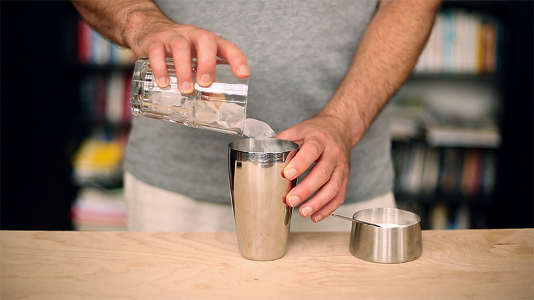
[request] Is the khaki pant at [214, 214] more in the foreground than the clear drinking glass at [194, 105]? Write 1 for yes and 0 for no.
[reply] 0
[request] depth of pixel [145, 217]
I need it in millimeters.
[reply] Roughly 1332 millimeters
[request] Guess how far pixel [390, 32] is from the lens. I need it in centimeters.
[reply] Roughly 128.1 centimeters
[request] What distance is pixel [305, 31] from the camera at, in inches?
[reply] Roughly 49.6 inches
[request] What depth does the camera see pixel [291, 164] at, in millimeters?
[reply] Roughly 972 millimeters
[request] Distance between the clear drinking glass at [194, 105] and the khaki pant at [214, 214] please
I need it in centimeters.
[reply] Roughly 32.9 centimeters
